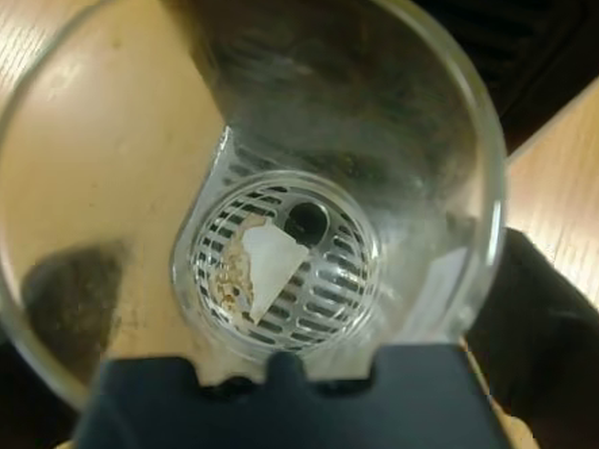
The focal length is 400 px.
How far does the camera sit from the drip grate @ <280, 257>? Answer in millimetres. 138 mm
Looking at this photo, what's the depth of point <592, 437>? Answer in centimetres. 6.8 cm
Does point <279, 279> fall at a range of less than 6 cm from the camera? No
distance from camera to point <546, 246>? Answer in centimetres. 15.9 cm
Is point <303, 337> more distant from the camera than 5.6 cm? Yes
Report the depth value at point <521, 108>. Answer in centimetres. 7.9 cm
